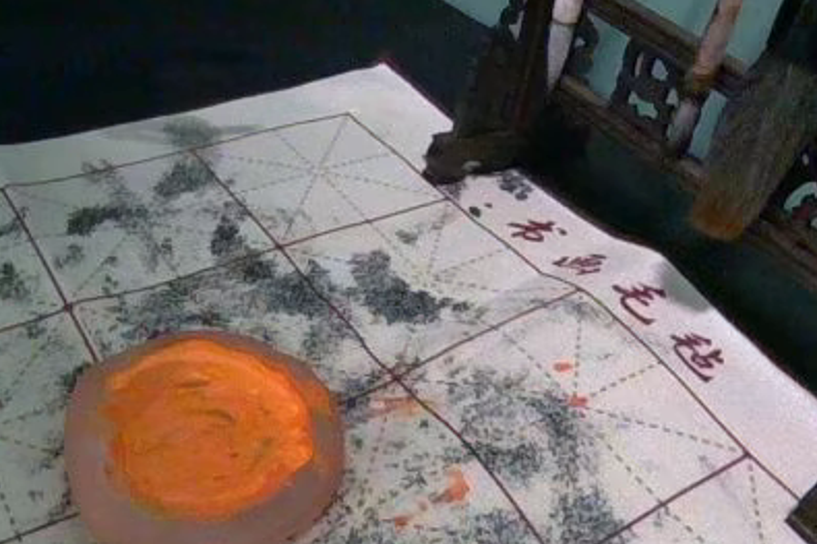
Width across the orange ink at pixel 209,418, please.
~0.073 m
